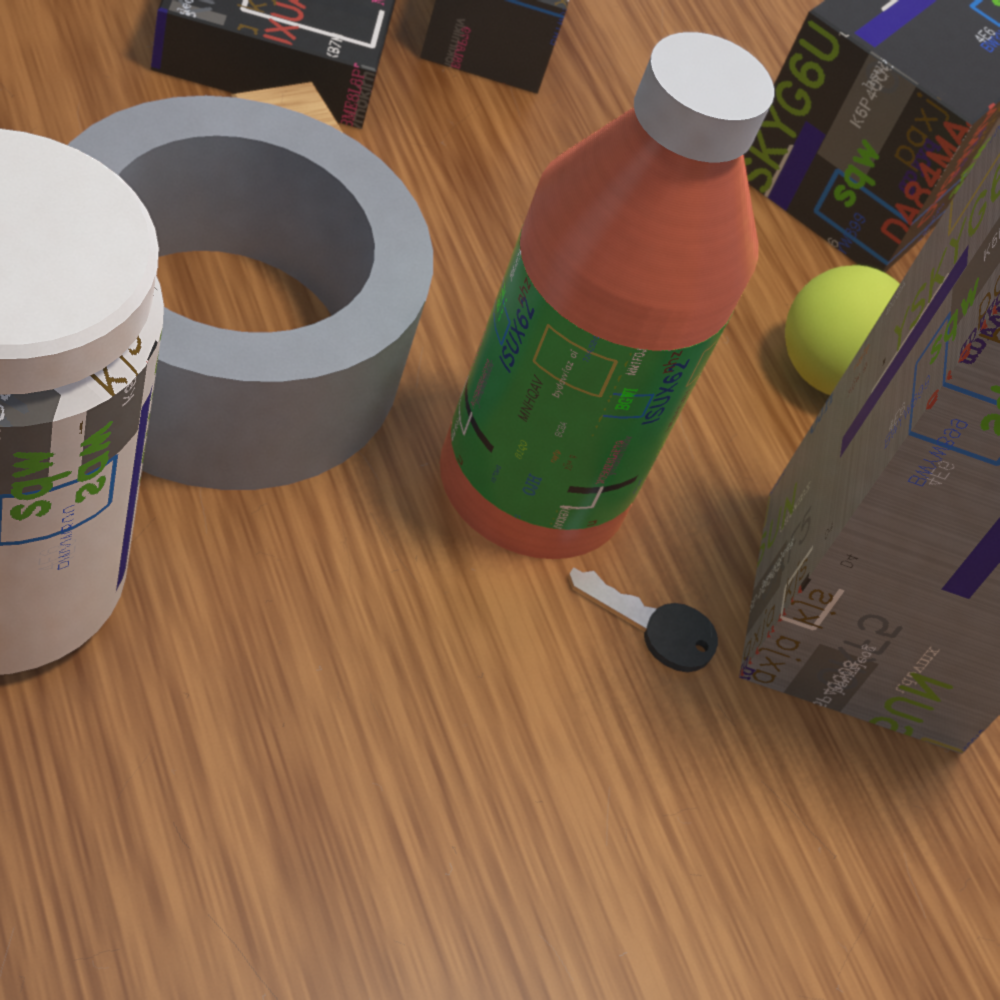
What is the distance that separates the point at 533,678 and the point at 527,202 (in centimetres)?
19.0

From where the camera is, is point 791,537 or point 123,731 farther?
point 791,537

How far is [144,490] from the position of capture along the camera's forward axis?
0.481m

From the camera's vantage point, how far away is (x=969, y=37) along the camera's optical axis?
1.922ft

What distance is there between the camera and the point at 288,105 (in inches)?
21.58

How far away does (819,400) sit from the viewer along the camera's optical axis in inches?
22.44

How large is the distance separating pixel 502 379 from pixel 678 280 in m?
0.065

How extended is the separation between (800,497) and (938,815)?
0.097 meters

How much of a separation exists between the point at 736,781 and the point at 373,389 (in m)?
0.148

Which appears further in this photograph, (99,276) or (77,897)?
(77,897)

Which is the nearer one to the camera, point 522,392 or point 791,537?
point 522,392

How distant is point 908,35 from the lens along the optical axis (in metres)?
0.577

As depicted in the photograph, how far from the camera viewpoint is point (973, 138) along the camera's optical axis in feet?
1.893

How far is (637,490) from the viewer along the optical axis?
0.496 metres

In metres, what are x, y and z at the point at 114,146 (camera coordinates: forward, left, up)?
(0.490, 0.109, 0.100)

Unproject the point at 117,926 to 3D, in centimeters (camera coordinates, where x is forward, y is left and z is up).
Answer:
(40.6, 9.0, -10.0)

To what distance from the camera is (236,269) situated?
539mm

